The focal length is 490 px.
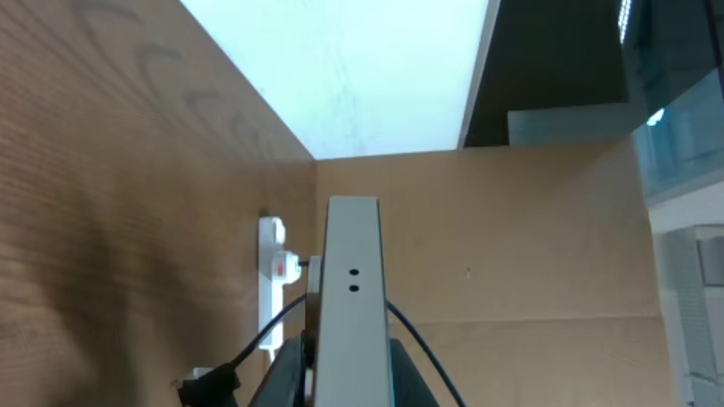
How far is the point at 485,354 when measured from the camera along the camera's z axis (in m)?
1.101

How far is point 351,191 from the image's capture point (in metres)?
1.224

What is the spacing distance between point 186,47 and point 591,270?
0.957 metres

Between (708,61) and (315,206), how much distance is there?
2898 mm

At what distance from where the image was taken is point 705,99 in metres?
3.013

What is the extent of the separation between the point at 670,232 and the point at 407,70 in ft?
10.256

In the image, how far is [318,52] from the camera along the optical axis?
69.5cm

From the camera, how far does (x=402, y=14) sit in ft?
1.973

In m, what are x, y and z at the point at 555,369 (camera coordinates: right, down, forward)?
(0.420, 0.361, 1.074)

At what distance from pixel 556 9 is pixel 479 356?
884mm

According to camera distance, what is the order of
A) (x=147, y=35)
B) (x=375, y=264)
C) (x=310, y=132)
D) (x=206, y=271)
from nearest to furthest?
(x=375, y=264), (x=147, y=35), (x=206, y=271), (x=310, y=132)

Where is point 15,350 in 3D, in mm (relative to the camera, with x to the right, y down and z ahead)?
(-219, 93, 309)

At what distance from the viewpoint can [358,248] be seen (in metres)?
0.106

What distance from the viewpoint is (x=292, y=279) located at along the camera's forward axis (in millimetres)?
784

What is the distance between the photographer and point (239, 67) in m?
0.742

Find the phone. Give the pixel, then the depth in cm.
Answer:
(352,280), 9.8 cm

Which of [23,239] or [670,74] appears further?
[670,74]

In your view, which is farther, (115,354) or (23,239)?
(115,354)
